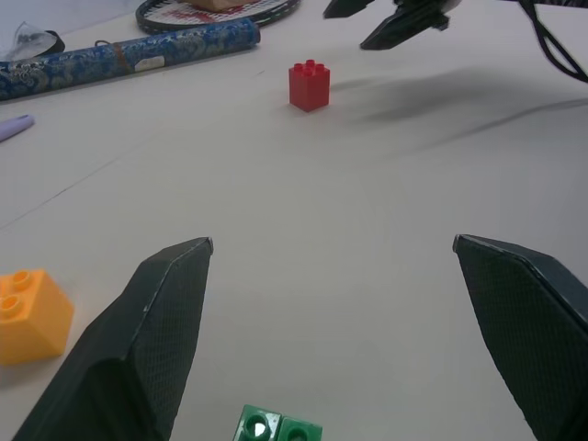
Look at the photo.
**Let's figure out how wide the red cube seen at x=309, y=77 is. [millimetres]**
40 mm

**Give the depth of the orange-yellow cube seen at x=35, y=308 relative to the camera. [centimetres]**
17.4 cm

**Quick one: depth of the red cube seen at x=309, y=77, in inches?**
13.5 in

